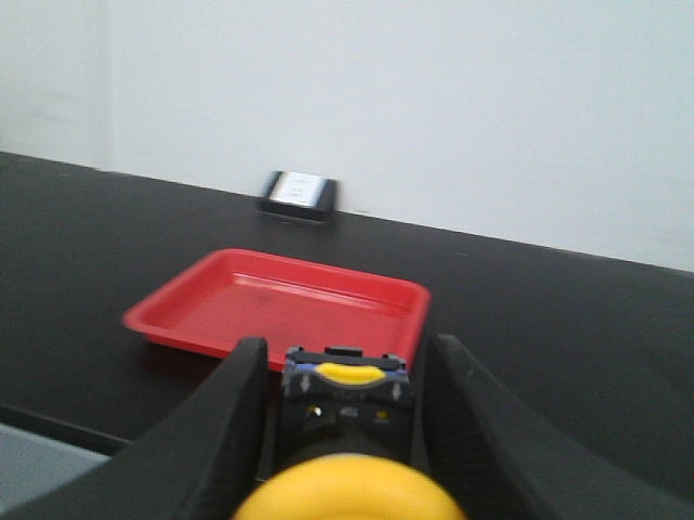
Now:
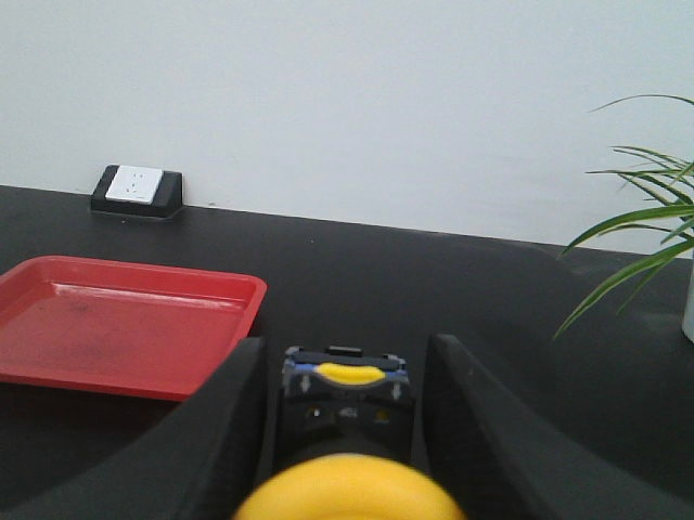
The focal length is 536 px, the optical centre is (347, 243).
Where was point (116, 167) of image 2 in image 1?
[282, 173]
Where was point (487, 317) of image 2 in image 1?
[657, 348]
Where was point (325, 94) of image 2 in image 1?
[485, 110]
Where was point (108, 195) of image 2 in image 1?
[276, 198]
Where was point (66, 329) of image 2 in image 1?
[253, 315]
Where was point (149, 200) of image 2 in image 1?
[310, 205]
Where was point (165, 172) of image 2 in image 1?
[327, 180]
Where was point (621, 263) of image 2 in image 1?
out of view
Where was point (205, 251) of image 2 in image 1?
[361, 256]
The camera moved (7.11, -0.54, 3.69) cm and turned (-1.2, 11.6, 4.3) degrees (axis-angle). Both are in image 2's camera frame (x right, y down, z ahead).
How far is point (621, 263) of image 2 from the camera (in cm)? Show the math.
In image 1: out of view, so can't triangulate
Estimated depth: about 102.3 cm
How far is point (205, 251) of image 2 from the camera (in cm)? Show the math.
In image 1: (361, 256)
Lens distortion: small
Without the rotation = (361, 256) rotated by (1.2, -11.6, -4.3) degrees = (252, 248)
Shift in x = 252 - 205 = 47 px
Pixels from centre = 252 - 347 = -95 px
Depth = (focal length * move right - pixels from centre * move ahead) / shift = (536 * 7.11 - (-95) * 3.69) / 47 = (3810.96 - (-350.55)) / 47 = 4161.51 / 47 = 88.5 cm
